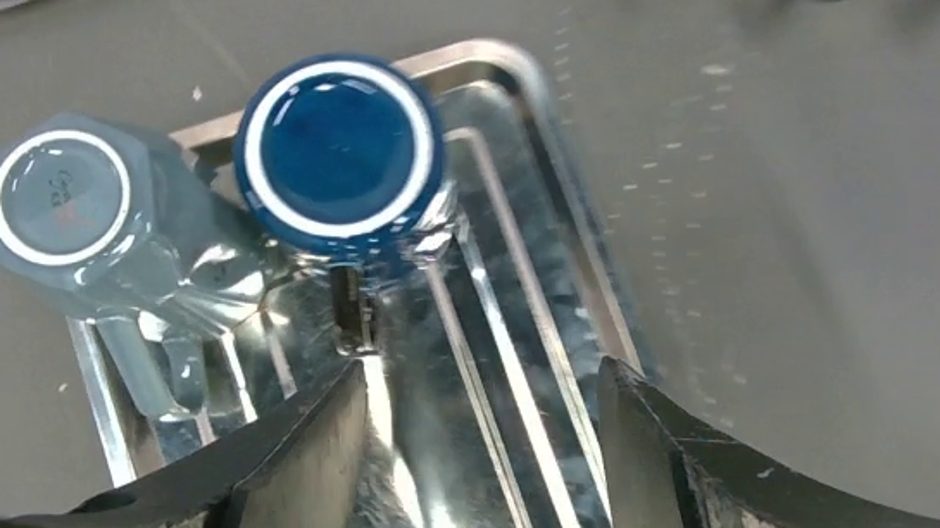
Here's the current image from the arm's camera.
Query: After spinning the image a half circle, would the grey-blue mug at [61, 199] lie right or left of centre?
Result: right
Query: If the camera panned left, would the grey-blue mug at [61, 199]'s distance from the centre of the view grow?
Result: no
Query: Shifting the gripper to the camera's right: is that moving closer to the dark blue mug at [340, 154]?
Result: no
